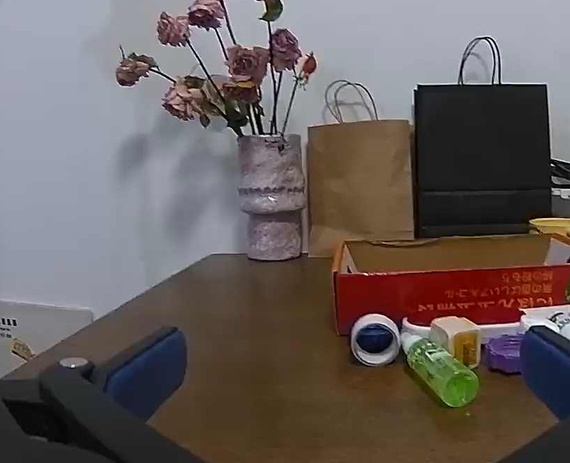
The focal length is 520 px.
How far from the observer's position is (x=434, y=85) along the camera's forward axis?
2.992ft

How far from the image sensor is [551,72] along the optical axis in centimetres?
95.0

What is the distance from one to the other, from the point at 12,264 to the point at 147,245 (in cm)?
44.0

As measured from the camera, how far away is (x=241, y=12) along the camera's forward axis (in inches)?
42.03

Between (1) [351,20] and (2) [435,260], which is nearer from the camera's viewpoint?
(2) [435,260]

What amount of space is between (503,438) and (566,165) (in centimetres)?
79.0

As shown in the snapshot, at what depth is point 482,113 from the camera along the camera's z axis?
894mm

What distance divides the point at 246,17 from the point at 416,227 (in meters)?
0.574

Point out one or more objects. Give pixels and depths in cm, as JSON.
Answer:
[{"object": "green bottle", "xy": [440, 372], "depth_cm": 38.8}]

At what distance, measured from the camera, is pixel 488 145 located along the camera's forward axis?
0.897 meters

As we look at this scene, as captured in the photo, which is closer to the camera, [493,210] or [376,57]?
[493,210]

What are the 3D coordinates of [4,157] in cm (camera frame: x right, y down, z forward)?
(-75.5, -18.3, 124.6)

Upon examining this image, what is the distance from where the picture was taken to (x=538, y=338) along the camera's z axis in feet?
0.399

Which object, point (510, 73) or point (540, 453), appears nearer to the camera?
point (540, 453)

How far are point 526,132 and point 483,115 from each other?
0.087m

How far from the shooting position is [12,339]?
4.305ft

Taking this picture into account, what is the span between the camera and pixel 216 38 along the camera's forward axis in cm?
107.3

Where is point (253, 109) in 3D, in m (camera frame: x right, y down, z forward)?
(-0.063, -0.230, 0.978)
